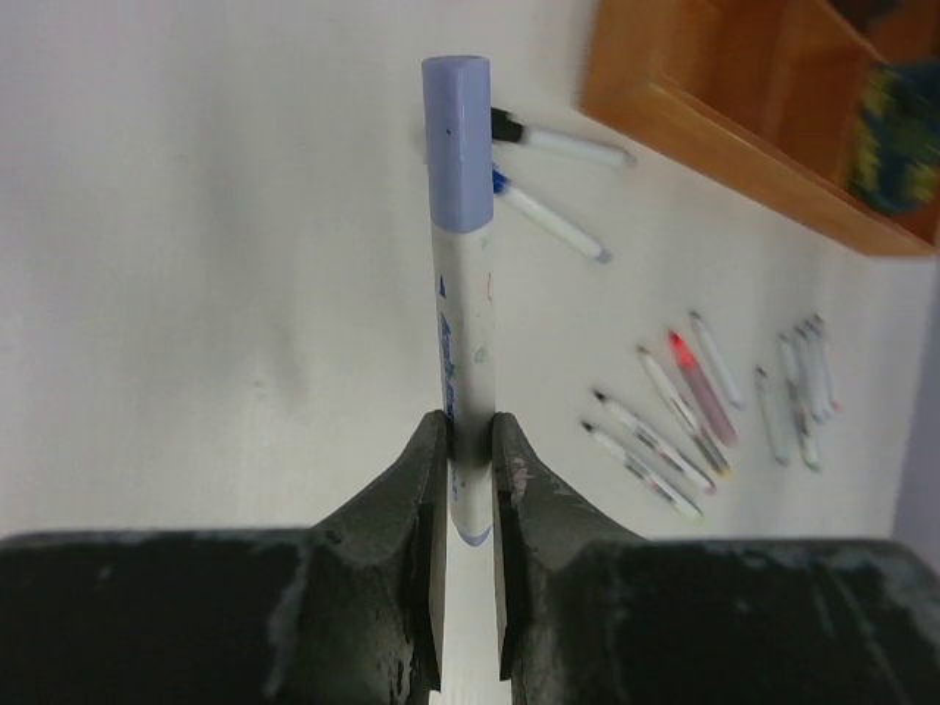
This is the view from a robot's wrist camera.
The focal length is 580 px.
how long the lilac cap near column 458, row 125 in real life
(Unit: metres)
Around 0.030 metres, longest side.

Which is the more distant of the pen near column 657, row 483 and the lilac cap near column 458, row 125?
It's the pen.

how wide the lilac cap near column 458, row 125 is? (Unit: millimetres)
Something like 12 millimetres.

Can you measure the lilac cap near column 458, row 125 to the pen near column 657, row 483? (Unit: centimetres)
It's about 29.9 centimetres.

